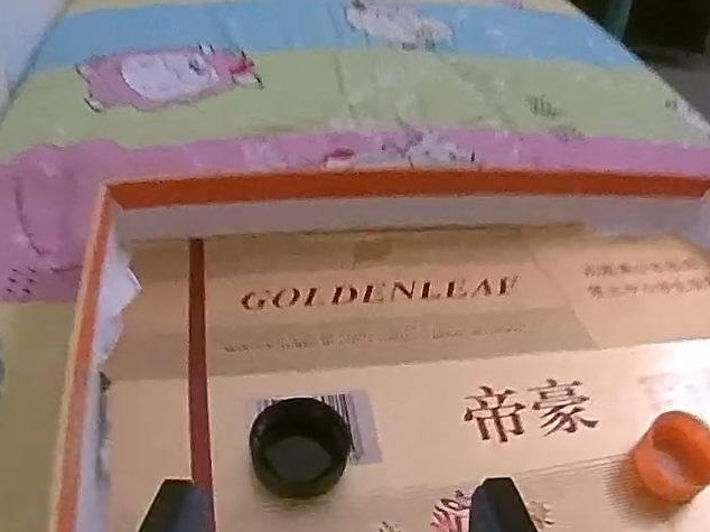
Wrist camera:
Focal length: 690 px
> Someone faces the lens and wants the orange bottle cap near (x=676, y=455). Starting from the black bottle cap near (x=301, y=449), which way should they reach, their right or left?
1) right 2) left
2
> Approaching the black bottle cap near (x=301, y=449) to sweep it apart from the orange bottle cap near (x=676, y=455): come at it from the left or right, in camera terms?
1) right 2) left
1
